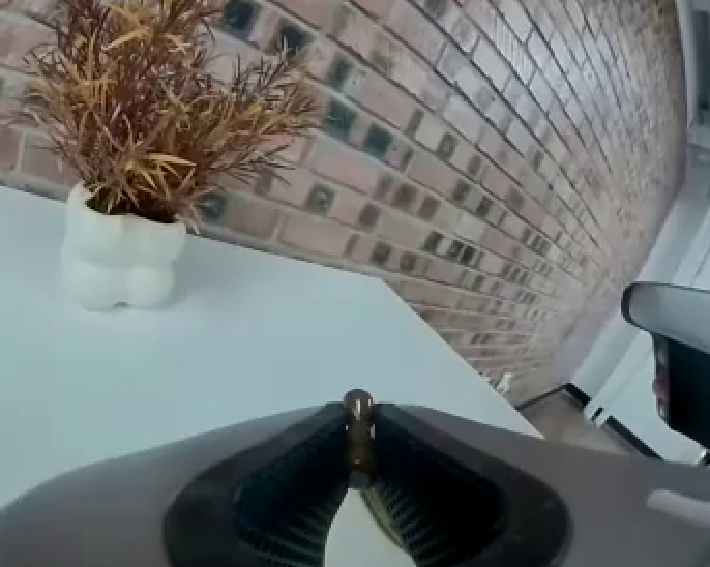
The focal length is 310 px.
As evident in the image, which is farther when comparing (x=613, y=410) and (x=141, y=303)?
(x=613, y=410)

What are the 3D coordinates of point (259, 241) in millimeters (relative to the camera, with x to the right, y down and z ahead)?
(-145, -64, 458)

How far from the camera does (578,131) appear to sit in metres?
0.718

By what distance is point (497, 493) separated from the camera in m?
0.057

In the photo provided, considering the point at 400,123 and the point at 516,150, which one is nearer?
the point at 400,123

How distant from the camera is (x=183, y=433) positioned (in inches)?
6.71

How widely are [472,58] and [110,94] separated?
55.9 centimetres

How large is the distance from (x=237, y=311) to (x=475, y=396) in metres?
0.308

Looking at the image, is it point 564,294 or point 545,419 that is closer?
point 564,294

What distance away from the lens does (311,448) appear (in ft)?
0.276

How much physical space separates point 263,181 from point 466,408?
395 millimetres

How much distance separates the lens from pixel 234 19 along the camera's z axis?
28.1 cm

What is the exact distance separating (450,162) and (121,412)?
1.966 feet

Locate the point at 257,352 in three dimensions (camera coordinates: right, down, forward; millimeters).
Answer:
(-86, 63, 270)

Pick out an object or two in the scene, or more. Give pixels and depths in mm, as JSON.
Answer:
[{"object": "spoon", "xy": [359, 412], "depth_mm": 106}]

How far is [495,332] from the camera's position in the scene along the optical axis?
1055 mm

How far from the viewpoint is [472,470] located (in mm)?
65

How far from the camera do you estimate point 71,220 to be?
17.6 centimetres
